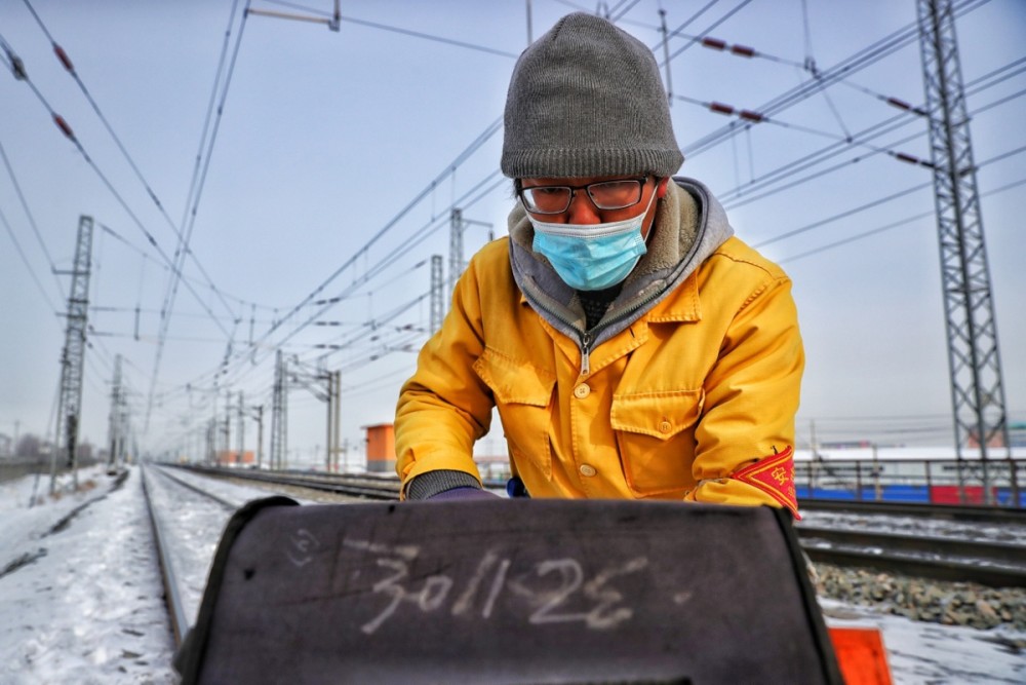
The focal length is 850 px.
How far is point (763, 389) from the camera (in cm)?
87.2
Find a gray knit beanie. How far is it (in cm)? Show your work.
Position in the image: (588, 107)
Edge pixels: (510, 86), (672, 127)
Apparent size = sqrt((672 - 510)^2 + (127 - 86)^2) = 167 px
True size: about 19.1 cm
Distance = focal length * true size / apparent size = 850 * 19.1 / 167 = 97.2 cm
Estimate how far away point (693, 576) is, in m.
0.563
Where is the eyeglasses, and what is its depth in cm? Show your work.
Position in the image: (595, 192)
Edge pixels: (520, 200), (640, 191)
Apparent size = sqrt((640 - 520)^2 + (200 - 191)^2) = 120 px
True size: about 13.9 cm
Distance = focal length * true size / apparent size = 850 * 13.9 / 120 = 98.5 cm
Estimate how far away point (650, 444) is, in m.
0.949
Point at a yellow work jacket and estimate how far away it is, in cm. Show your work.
Position in the image: (626, 394)
Edge pixels: (401, 394), (798, 382)
Apparent size = sqrt((798 - 401)^2 + (394 - 382)^2) = 397 px
True size: about 45.1 cm
Distance = focal length * true size / apparent size = 850 * 45.1 / 397 = 96.6 cm
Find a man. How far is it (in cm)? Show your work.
Position in the image: (608, 309)
Edge pixels: (580, 13), (625, 494)
Apparent size = sqrt((625 - 580)^2 + (494 - 13)^2) = 483 px
True size: about 55.4 cm
Distance = focal length * true size / apparent size = 850 * 55.4 / 483 = 97.5 cm
